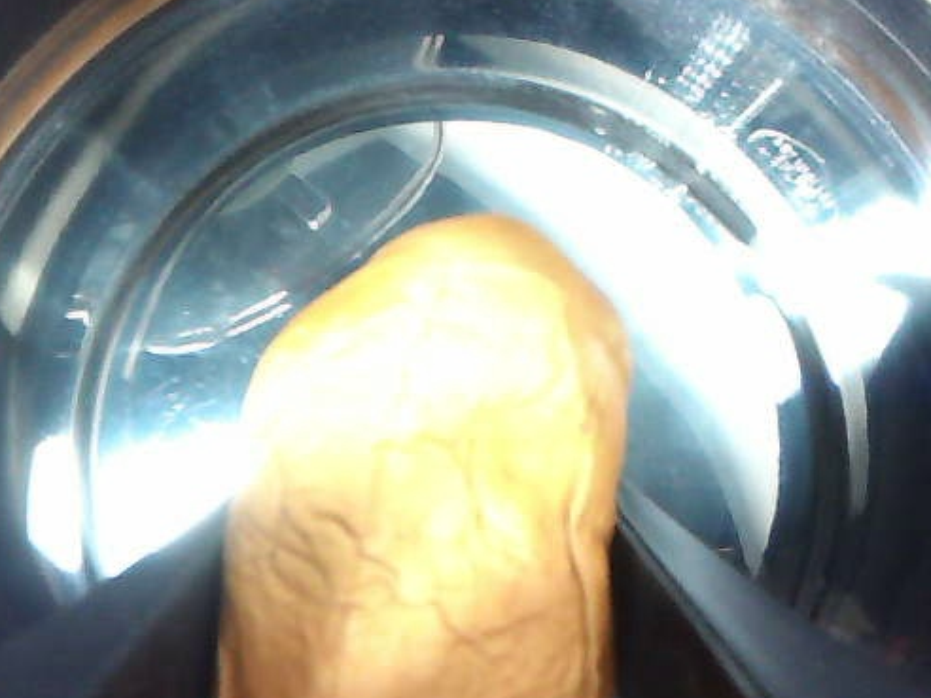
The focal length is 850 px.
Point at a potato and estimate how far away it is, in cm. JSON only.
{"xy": [421, 604], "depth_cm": 8.4}
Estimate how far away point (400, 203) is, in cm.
16.7
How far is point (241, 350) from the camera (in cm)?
16.6
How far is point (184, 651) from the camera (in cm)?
9.3
